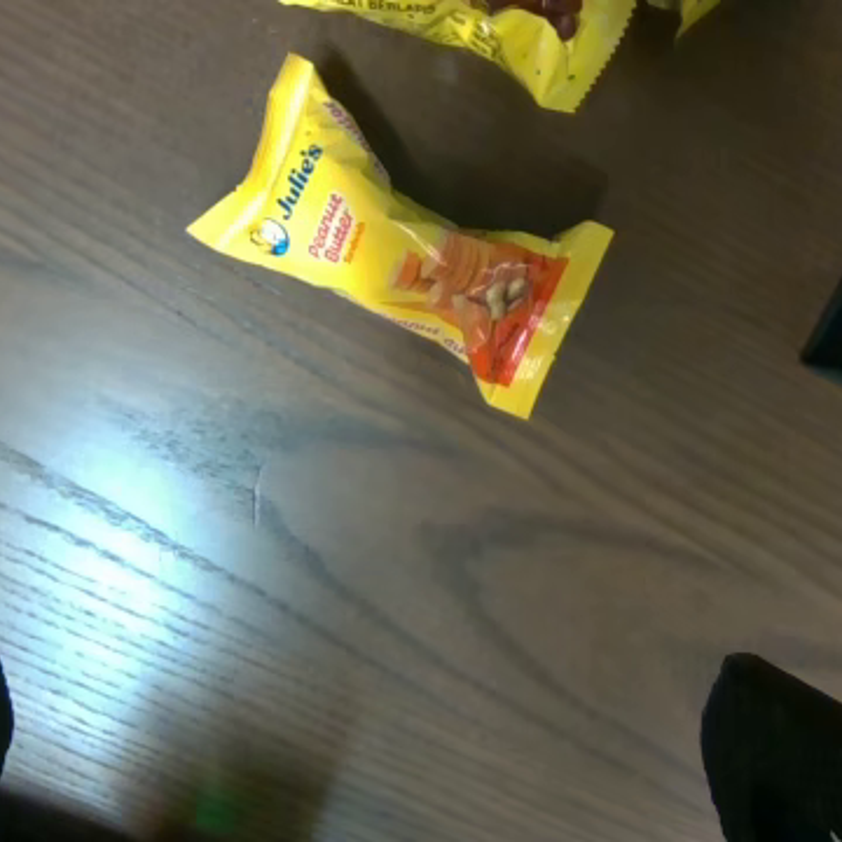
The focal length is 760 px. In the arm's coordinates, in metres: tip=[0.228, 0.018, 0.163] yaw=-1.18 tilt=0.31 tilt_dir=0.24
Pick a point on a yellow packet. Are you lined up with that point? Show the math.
Yellow packet: at (482, 291)
Going straight down, the gripper lands at: (325, 442)
Offset right in the picture ≈ 0.046 m
Offset up in the picture ≈ 0.051 m
Picture right, in the arm's axes = (cos(yaw), sin(yaw)) = (cos(-1.18), sin(-1.18)) = (0.381, -0.925)
Picture up, in the arm's axes = (-sin(yaw), cos(yaw)) = (0.925, 0.381)
Move = offset right × picture right + offset up × picture up = 0.046 × (0.381, -0.925) + 0.051 × (0.925, 0.381) = (0.065, -0.023) m
Target = tip + move = (0.228, 0.018) + (0.065, -0.023) = (0.293, -0.005) m
Length of the move = √(0.065² + (-0.023)²) = 0.069 m
Lined up (within 0.02 m)? 0.069 ≥ 0.02, so no
